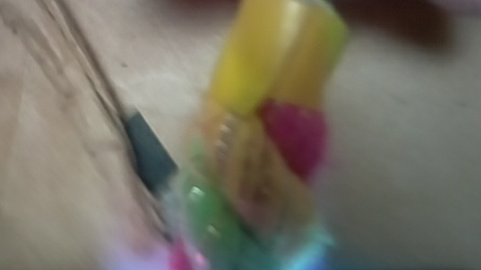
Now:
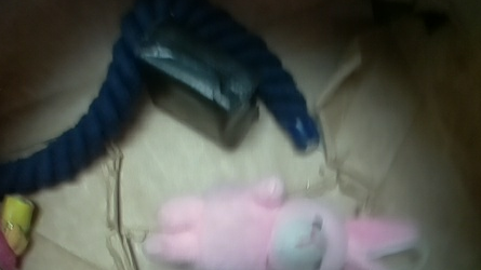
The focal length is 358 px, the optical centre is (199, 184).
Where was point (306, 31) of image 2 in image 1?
out of view
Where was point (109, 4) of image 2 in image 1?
out of view
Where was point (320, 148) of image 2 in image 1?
out of view
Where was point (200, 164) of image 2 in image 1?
out of view
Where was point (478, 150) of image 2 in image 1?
out of view
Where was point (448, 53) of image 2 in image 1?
out of view
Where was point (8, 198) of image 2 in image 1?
out of view
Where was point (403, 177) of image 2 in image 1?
out of view
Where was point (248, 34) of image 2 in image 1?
out of view
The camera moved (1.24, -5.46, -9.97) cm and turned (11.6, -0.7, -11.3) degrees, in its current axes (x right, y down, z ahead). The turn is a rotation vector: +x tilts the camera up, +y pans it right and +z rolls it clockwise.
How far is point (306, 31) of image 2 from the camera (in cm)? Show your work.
In image 1: out of view, so can't triangulate
Depth ≈ 17.1 cm
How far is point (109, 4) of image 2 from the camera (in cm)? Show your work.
In image 1: out of view, so can't triangulate
Depth ≈ 15.0 cm
